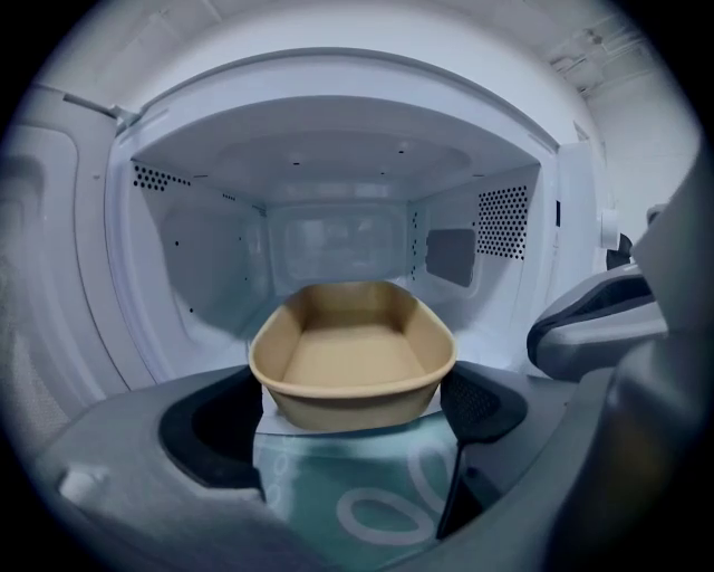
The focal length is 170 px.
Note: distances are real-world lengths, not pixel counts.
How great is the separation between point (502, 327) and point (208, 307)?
0.32 meters

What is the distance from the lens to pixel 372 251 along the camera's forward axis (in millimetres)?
357

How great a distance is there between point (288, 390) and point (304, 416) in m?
0.02

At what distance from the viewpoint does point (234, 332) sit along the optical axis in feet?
0.62

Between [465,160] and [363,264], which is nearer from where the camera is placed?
[465,160]

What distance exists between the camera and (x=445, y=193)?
21.3 centimetres

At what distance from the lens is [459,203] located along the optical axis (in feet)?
0.62

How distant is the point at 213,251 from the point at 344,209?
242 mm

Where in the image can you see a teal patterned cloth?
(358, 504)

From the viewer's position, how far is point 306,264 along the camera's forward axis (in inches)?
13.49

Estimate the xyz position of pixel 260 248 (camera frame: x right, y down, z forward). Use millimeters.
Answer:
(-180, -65, 284)

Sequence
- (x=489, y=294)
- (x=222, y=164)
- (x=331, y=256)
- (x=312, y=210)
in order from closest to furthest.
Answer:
(x=222, y=164), (x=489, y=294), (x=312, y=210), (x=331, y=256)

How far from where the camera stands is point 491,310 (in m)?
0.15

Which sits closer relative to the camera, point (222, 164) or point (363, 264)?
point (222, 164)

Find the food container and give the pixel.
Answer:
[350,359]

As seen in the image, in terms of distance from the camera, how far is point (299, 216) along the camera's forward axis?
12.26 inches

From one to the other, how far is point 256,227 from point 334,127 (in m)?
0.25

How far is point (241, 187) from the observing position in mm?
160

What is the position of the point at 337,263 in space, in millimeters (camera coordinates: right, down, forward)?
(-43, -43, 355)
